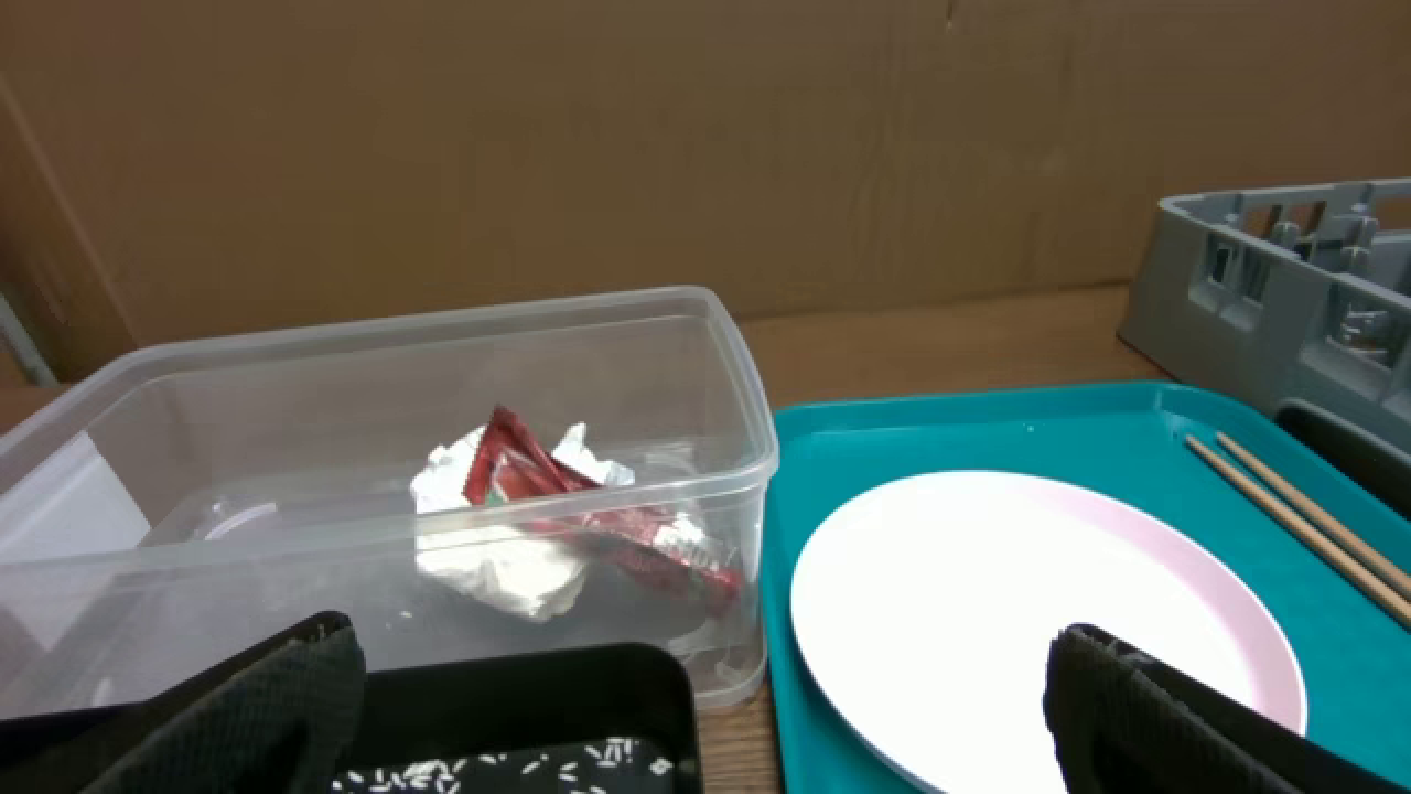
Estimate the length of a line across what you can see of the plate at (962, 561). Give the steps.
Real size ≈ 18.3 cm
Edges: (797, 636), (1277, 625)
Apparent size = √((1277 - 797)² + (636 - 625)²) = 480 px
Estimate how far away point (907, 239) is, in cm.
60.2
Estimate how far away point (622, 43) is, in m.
0.51
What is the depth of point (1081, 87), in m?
0.55
